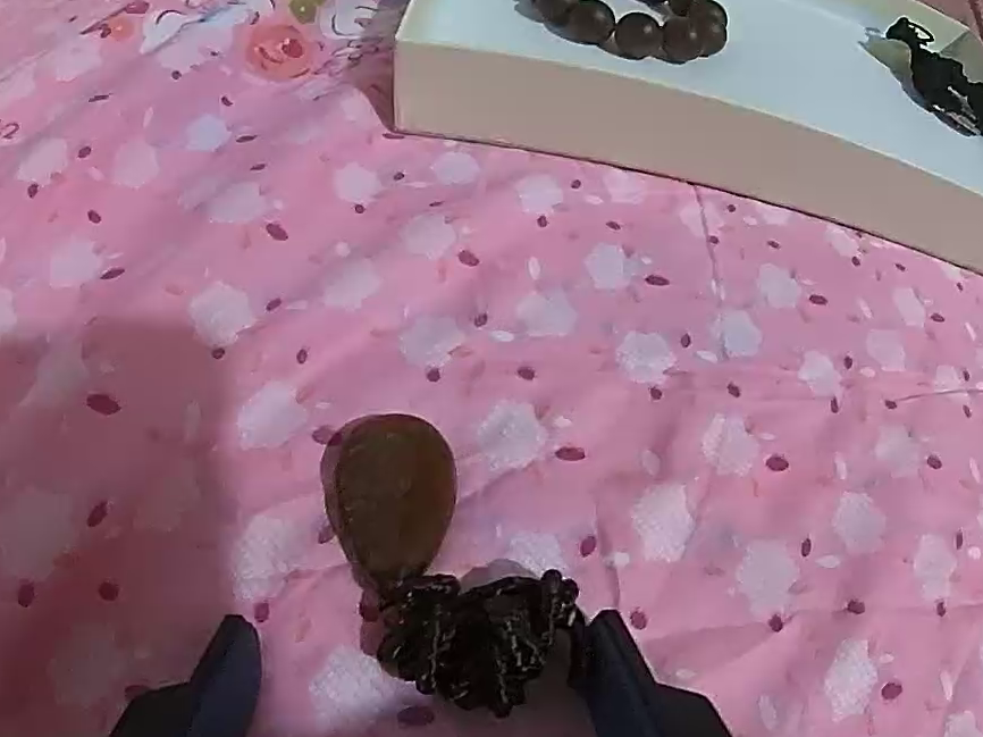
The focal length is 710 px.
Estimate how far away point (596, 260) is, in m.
0.180
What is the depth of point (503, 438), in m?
0.149
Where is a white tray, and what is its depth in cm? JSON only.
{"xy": [646, 119], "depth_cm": 18.4}
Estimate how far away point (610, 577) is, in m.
0.133
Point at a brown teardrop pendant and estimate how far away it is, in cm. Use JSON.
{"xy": [393, 500], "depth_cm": 13.6}
